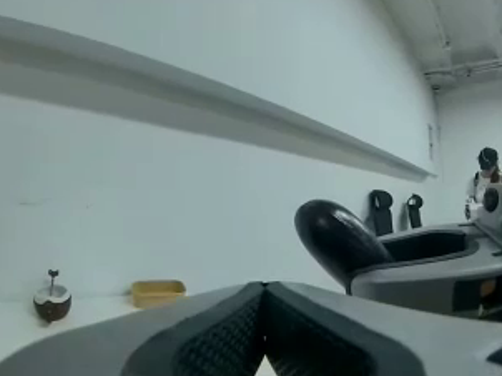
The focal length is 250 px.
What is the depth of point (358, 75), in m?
1.69
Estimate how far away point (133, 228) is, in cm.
77.2
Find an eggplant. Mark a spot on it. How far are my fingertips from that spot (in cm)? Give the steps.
Where the fingertips would meet: pixel (275, 275), depth ≈ 11.0 cm
Eggplant: pixel (338, 235), depth ≈ 15.6 cm
Ahead = object depth - fingertip depth = 15.6 - 11.0 = 4.6 cm
Right of the fingertips ≈ 4.4 cm
Down from the fingertips ≈ -0.4 cm
Distance = √(ahead² + right² + down²) = √(4.6² + 4.4² + (-0.4)²) = 6.4 cm
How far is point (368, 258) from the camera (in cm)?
15.2
